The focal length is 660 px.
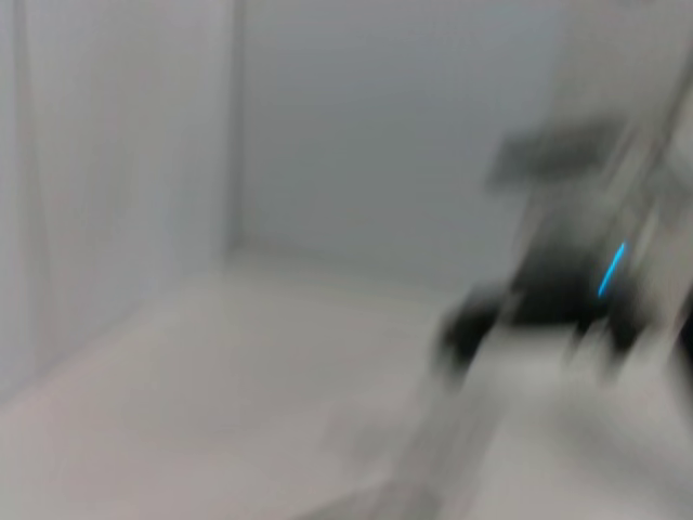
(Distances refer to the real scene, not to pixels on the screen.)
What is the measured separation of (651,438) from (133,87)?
1.925 ft

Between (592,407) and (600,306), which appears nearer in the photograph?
(600,306)

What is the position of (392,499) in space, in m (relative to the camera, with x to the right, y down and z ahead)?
(0.040, 0.179, 0.501)

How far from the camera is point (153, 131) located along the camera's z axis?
2.224 feet

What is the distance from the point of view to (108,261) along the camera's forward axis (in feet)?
2.166

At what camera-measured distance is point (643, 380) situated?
72.3 cm

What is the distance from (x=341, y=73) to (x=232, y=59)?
0.131 meters

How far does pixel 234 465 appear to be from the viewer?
51.6cm

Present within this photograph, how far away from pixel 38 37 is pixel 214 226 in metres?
0.395

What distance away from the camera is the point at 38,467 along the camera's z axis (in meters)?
0.495

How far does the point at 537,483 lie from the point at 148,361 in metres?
0.373

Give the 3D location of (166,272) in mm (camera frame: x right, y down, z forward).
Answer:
(-203, 11, 778)

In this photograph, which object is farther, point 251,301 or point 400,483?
point 251,301

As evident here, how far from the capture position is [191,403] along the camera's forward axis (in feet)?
1.930

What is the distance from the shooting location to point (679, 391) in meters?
0.709

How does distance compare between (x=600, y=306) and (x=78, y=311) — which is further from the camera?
(x=78, y=311)

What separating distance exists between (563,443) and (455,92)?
1.326 ft

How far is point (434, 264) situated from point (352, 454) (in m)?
0.384

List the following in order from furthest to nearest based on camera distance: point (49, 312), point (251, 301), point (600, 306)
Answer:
point (251, 301)
point (49, 312)
point (600, 306)

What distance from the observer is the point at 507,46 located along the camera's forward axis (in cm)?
73.6

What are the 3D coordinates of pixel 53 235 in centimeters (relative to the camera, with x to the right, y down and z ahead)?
(-24.5, -2.3, 57.2)

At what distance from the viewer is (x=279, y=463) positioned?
0.524 metres

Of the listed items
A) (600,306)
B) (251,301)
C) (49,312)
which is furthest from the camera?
(251,301)
